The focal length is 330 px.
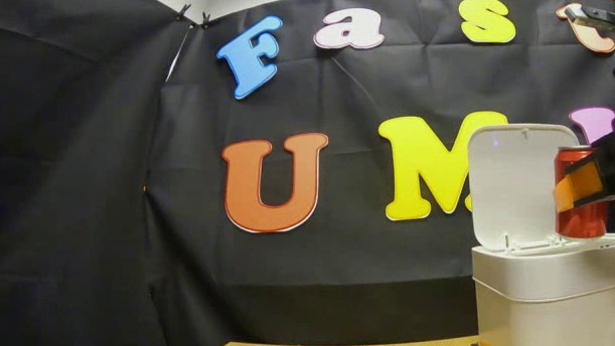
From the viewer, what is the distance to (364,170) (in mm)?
777

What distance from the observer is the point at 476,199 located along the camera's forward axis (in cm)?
37.3

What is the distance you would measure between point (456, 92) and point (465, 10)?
1.266 ft

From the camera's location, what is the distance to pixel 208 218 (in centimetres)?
81.2

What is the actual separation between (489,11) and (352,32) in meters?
0.464

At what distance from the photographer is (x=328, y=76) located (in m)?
0.888

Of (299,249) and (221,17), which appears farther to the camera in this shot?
(221,17)

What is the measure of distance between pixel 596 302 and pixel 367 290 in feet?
1.815

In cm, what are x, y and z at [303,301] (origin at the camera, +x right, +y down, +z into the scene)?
(-2.2, 33.9, 70.8)

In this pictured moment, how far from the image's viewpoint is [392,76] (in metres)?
0.829

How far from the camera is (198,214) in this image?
2.664 ft

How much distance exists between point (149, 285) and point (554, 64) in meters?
1.329

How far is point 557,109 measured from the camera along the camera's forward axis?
65.9 cm

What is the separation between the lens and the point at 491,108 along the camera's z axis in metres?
0.741

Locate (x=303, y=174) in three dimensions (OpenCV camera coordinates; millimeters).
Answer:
(-11, 4, 806)

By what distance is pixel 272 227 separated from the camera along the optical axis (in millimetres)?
776

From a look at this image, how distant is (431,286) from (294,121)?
1.940 feet

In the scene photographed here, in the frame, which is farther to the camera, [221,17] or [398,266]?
[221,17]

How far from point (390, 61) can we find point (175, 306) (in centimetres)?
96.1

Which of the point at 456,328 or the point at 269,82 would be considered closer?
the point at 456,328

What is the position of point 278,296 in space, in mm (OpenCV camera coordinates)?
(-83, 329, 723)
